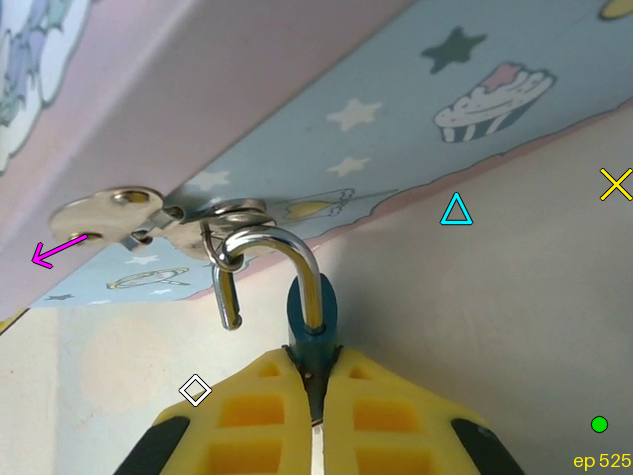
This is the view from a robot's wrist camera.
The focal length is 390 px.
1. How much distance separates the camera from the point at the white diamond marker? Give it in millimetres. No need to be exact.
146
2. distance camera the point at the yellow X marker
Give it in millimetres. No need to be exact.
69
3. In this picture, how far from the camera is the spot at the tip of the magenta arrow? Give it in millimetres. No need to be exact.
79
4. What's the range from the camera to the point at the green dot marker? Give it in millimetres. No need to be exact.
68
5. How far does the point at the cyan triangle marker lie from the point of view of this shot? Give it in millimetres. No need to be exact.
88
